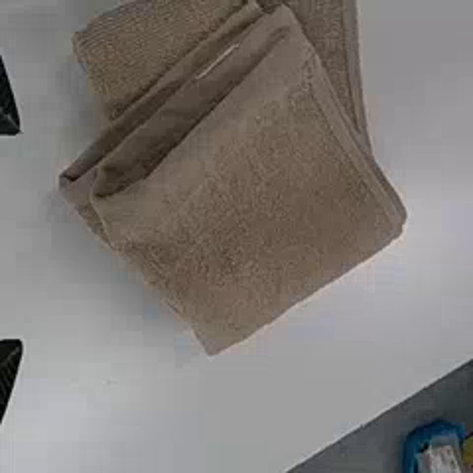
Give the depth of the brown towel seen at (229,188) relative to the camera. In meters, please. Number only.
0.273

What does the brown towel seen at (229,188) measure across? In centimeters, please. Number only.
16.5

